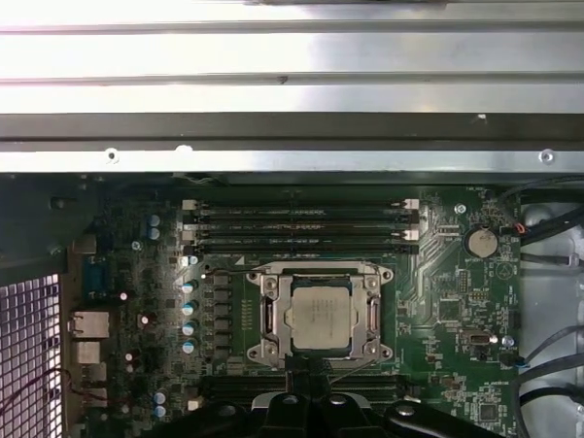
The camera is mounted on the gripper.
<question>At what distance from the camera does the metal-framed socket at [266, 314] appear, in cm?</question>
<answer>About 27.2 cm</answer>
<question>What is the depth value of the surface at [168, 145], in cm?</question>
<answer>About 12.3 cm</answer>
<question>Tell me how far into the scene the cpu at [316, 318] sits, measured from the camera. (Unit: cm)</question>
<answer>About 26.8 cm</answer>
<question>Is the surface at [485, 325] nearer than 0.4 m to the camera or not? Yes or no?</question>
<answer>Yes</answer>
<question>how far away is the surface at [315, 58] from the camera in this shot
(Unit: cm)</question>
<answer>About 30.3 cm</answer>
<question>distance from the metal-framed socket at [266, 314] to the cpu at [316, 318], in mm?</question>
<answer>About 35 mm</answer>
